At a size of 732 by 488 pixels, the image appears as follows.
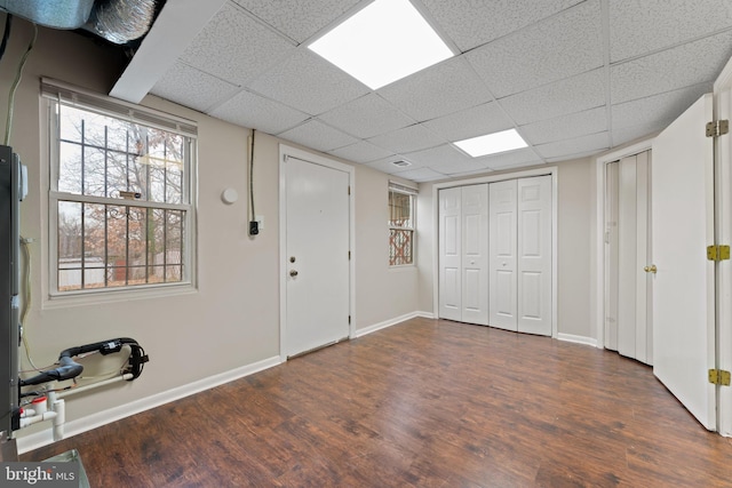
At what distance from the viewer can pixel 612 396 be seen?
237 centimetres

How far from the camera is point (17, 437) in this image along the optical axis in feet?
5.56

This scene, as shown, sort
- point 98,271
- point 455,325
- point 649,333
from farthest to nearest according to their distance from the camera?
1. point 455,325
2. point 649,333
3. point 98,271

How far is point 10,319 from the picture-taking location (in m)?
1.26

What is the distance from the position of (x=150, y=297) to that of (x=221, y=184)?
41.7 inches

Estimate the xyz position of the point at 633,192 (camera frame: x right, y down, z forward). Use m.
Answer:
(2.80, -0.54, 3.16)

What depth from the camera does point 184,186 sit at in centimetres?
245

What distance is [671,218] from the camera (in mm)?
2355

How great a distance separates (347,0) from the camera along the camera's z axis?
138 cm

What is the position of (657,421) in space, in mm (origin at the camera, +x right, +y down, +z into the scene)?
(1963, 1196, 2031)

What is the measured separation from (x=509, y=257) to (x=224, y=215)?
366 centimetres

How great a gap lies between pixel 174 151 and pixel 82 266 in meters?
1.04

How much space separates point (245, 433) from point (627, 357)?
373 centimetres

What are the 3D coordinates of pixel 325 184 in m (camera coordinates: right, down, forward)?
(-0.48, -0.71, 3.60)

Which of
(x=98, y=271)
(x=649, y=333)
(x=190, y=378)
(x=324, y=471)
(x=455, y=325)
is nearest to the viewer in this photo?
(x=324, y=471)

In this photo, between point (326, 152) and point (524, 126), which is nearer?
point (524, 126)

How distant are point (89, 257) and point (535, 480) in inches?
117

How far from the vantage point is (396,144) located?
10.6 ft

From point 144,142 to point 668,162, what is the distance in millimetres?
4072

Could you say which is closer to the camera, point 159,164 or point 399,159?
point 159,164

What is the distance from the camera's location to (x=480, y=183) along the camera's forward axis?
448cm

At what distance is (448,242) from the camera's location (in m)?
4.83

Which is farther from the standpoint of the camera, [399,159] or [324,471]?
[399,159]
